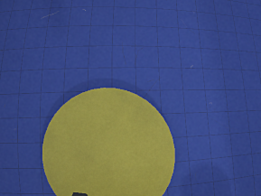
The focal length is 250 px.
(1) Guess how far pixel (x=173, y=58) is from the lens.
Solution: approx. 20.7 cm
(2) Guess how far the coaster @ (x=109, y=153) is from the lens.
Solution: approx. 18.2 cm
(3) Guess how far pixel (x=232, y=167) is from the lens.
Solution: approx. 18.9 cm
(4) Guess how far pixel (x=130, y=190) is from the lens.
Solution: approx. 17.7 cm
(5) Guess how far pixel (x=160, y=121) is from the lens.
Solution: approx. 19.0 cm
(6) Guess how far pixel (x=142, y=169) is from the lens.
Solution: approx. 18.1 cm
